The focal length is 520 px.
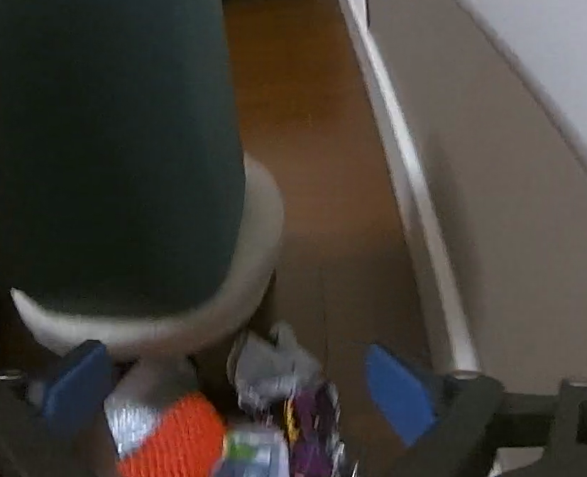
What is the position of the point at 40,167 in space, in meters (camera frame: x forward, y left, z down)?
(0.274, 0.143, -0.040)

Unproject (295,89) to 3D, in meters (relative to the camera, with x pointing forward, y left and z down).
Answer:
(0.955, -0.007, -0.276)

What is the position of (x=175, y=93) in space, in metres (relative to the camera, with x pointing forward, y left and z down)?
(0.283, 0.065, -0.081)

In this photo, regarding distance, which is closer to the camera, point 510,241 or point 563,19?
point 563,19

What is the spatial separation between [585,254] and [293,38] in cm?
101.8

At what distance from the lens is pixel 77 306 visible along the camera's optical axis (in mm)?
374

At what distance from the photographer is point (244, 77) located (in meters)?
1.009

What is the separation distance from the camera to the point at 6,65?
22.4 centimetres

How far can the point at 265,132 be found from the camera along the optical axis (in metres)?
0.869

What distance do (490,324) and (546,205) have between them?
0.137m

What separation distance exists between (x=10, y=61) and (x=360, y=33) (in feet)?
2.589

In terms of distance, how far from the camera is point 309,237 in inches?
27.16

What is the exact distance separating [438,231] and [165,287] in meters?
0.279

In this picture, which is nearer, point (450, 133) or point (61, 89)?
point (61, 89)

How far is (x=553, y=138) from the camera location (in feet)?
0.730

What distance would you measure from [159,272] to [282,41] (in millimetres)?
883

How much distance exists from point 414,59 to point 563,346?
0.414 metres

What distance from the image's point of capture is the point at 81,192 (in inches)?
11.48

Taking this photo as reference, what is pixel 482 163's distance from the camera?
349mm

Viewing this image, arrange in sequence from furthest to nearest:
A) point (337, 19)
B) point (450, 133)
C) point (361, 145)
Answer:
1. point (337, 19)
2. point (361, 145)
3. point (450, 133)

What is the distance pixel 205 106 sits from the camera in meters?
0.318

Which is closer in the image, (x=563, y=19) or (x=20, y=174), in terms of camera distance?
(x=563, y=19)

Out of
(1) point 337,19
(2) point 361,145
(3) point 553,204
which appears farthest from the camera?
(1) point 337,19
